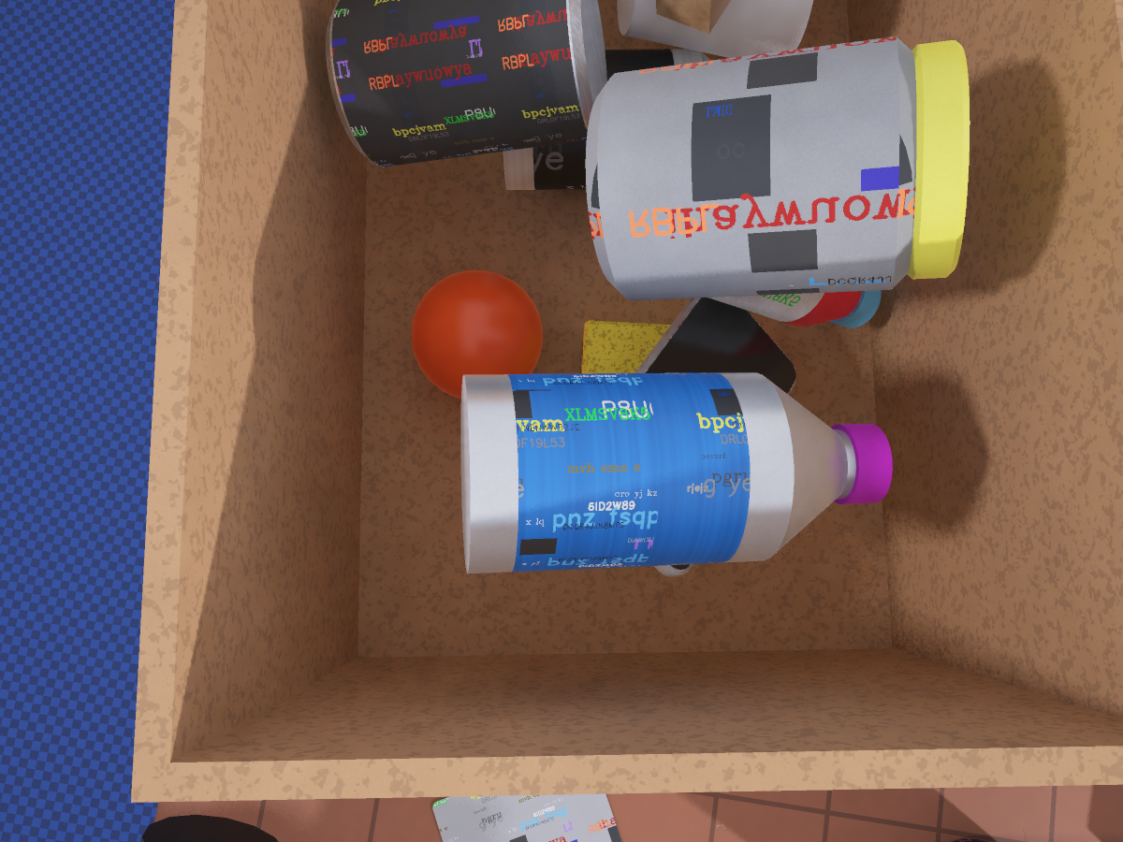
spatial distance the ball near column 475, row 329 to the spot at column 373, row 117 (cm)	10.3
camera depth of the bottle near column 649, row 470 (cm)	27.1
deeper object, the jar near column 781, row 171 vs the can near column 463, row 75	can
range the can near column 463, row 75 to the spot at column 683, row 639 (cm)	29.3
